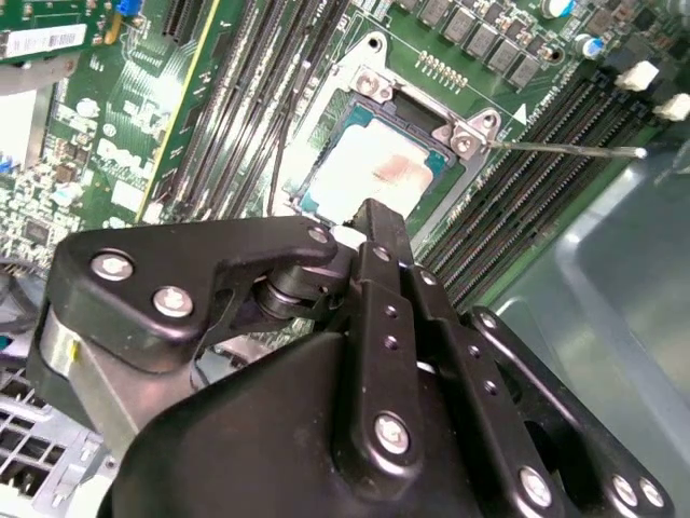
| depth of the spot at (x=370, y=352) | 3.1 in |
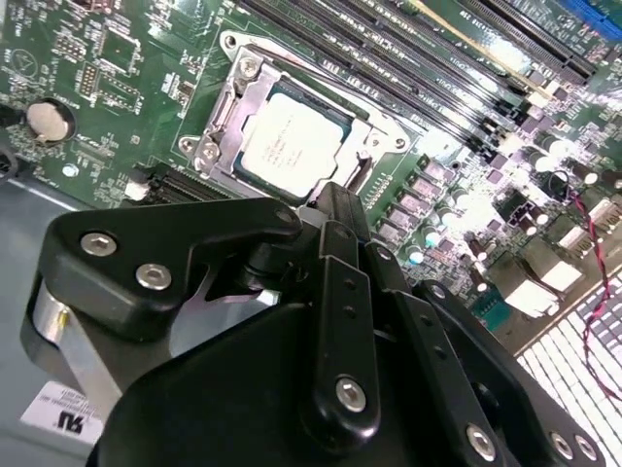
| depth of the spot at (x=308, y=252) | 4.6 in |
